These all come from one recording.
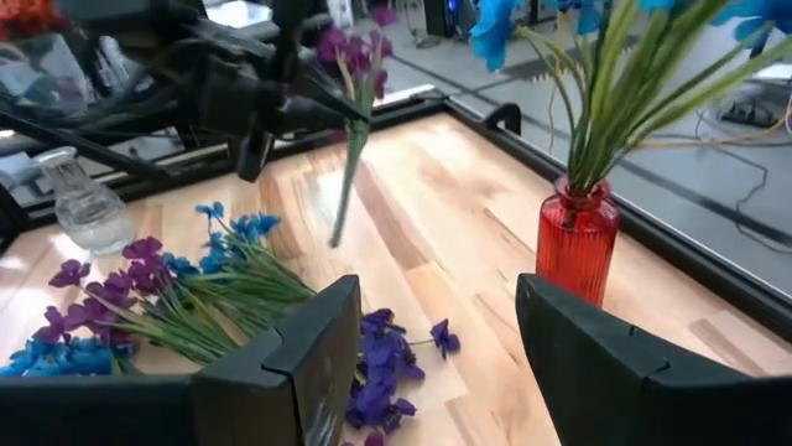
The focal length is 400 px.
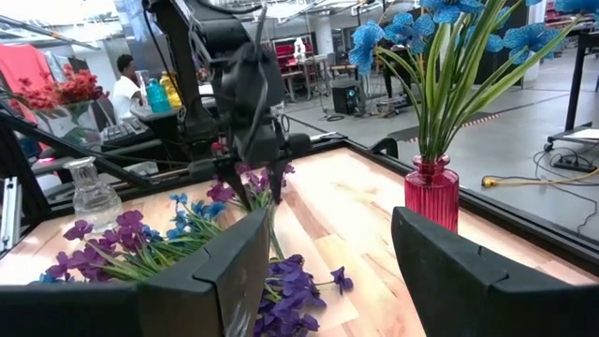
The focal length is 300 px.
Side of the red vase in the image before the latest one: right.
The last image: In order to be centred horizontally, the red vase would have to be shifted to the left.
